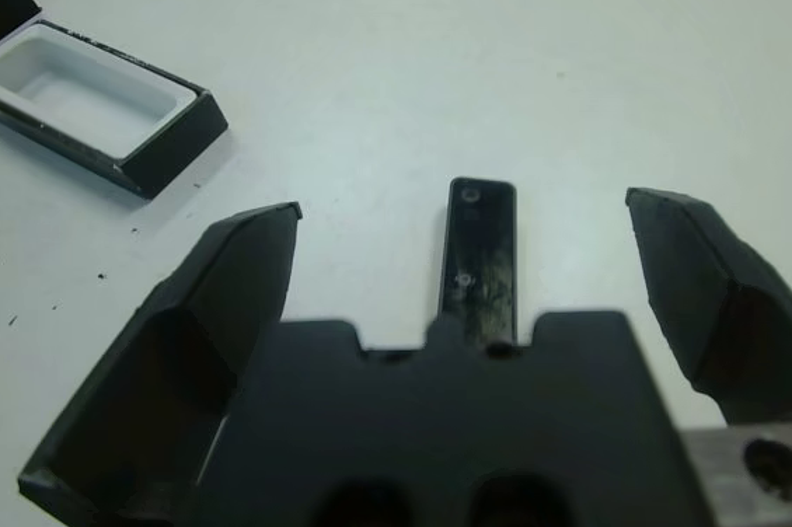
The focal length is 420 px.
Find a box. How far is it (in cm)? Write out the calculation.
Pixel: (112, 112)
Edge pixels: (50, 149), (111, 48)
Apparent size = √((111 - 50)² + (149 - 48)²) = 118 px
True size ≈ 5.2 cm
Depth = focal length × true size / apparent size = 420 × 5.2 / 118 = 18.5 cm
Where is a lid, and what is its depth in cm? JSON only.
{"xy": [16, 7], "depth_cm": 21.6}
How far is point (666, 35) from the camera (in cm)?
26.4
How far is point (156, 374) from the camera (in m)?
0.068
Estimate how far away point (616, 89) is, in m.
0.232
